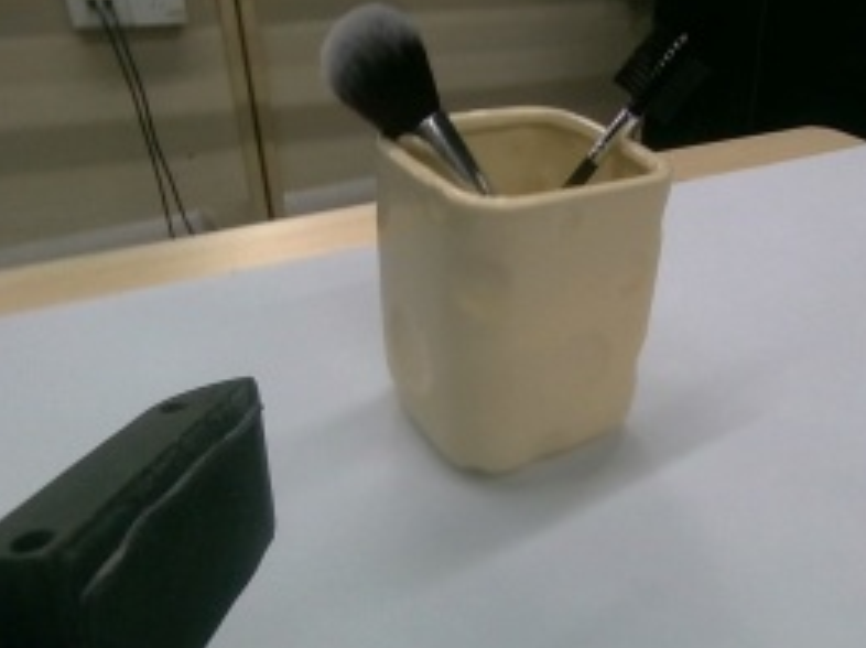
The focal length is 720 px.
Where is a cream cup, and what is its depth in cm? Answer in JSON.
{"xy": [523, 299], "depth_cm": 21.7}
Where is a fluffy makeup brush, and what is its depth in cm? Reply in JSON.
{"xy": [394, 87], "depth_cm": 22.2}
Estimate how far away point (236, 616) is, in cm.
21.2
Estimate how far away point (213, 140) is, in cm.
134.7
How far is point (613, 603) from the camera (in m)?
0.223
